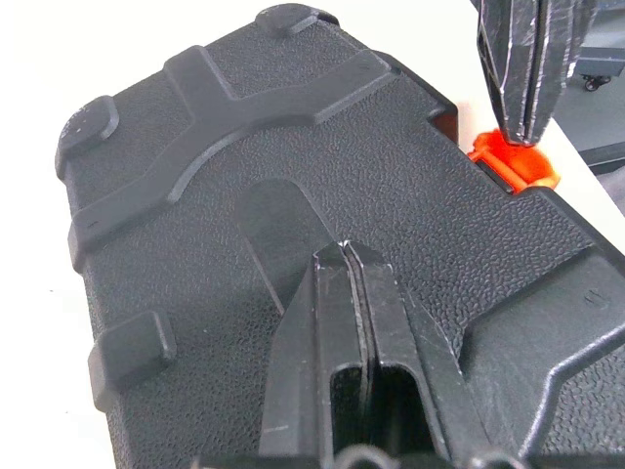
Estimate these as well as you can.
what is distance of the spot at pixel (217, 315) to the camera
I need it in centimetres. Leave out the unit.
10.9

What's the depth to the spot at pixel (419, 123) in centimetres? Leave out the unit.
12.3

I'm wondering how far the spot at pixel (419, 123) is from the spot at pixel (491, 363). I need it in centimetres. Leave out the unit.
7.5

Camera-to-spot at pixel (343, 37) range in centimetres? Leave out the unit.
15.4

checking depth order, the spot at pixel (550, 427) or the spot at pixel (160, 262) nearer the camera?
spot at pixel (550, 427)

For this image, determine the depth of the spot at pixel (457, 316). I need it in centimetres. Leave out the unit.
9.3

